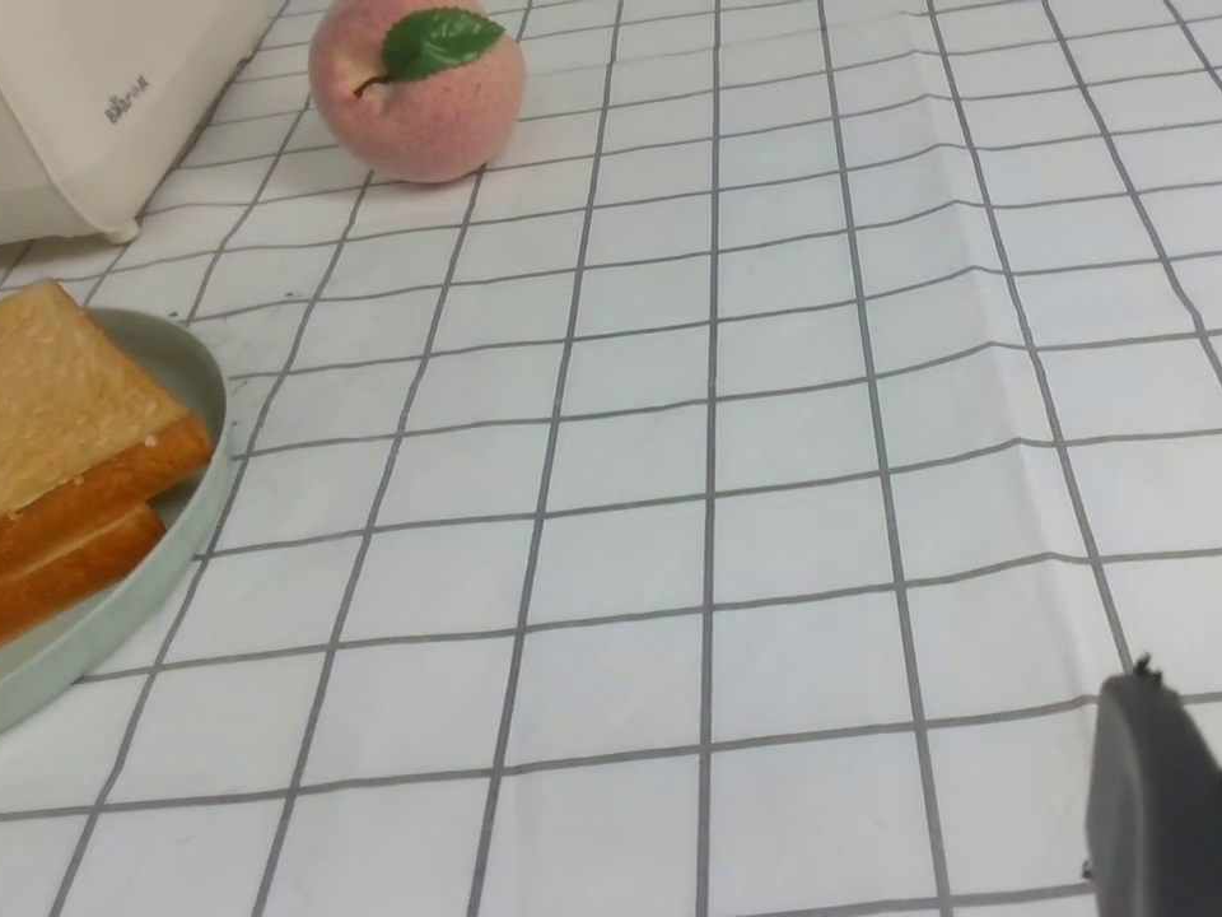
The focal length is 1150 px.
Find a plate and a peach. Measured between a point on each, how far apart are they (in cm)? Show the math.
Plate: pixel (195, 369), depth ≈ 37.1 cm
Peach: pixel (416, 97), depth ≈ 41.7 cm
Offset in the image plane ≈ 11.7 cm
Depth offset = 41.7 - 37.1 = 4.6 cm
Straight-line distance = sqrt(offset in the image plane^2 + depth offset^2) = sqrt(11.7^2 + 4.6^2) = 12.6 cm
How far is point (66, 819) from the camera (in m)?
0.273
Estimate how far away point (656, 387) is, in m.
0.350
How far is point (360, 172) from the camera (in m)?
0.477
